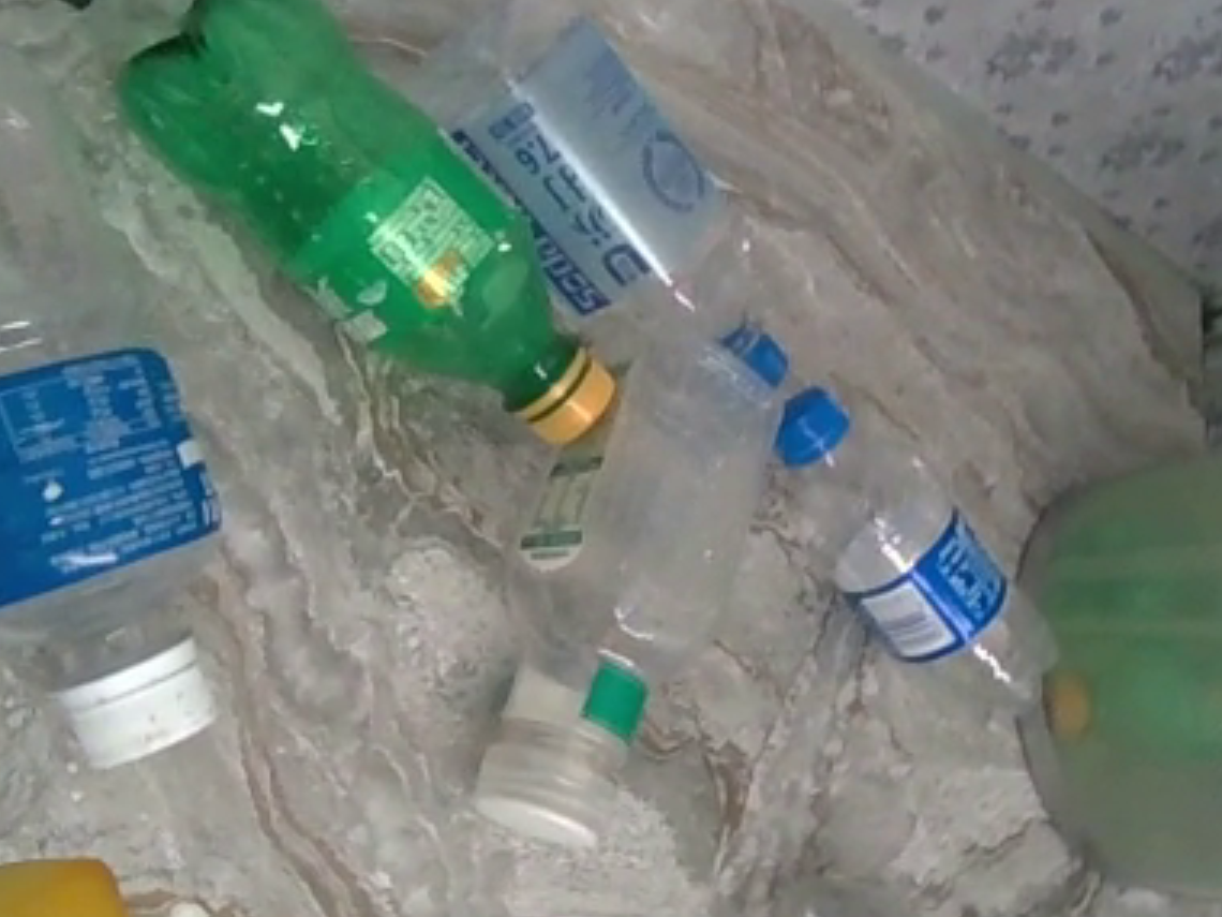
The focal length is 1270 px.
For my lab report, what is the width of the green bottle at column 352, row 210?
5.6cm
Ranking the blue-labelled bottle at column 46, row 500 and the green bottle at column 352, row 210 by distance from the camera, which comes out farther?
The green bottle
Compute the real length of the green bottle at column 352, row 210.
14.7cm
